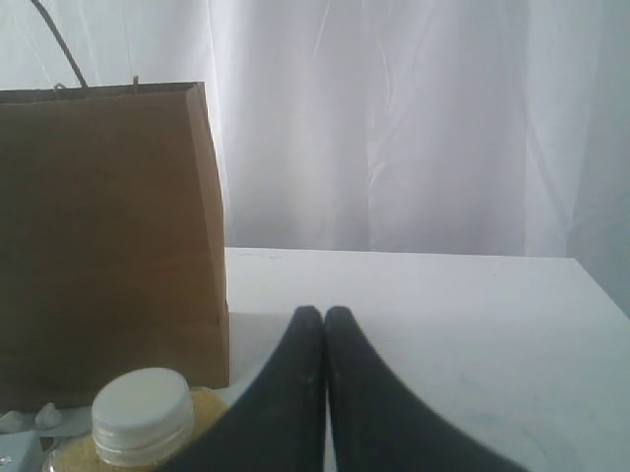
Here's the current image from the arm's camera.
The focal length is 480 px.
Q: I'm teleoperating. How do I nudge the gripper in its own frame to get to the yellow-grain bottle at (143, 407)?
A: 7.1 centimetres to the left, then 7.1 centimetres down, then 6.2 centimetres forward.
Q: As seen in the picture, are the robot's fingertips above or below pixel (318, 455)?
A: Above.
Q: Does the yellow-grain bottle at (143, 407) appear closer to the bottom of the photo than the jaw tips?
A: Yes.
